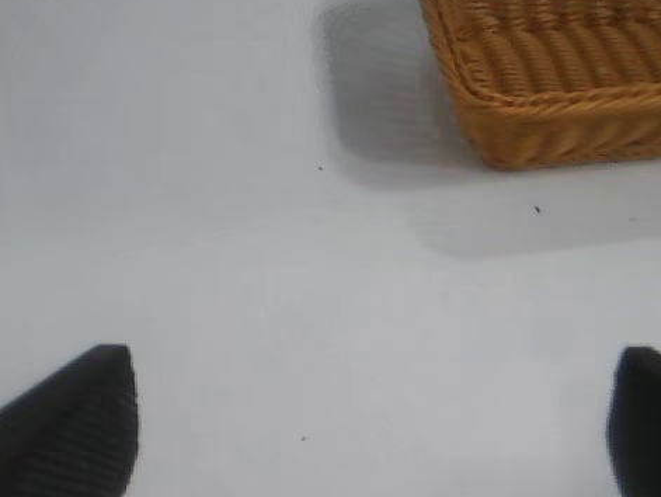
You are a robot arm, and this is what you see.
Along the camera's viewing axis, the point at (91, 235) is 42.1 centimetres out.
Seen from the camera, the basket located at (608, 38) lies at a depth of 48.2 centimetres.
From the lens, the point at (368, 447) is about 33.7 centimetres away.
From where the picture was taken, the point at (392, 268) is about 39.3 centimetres away.
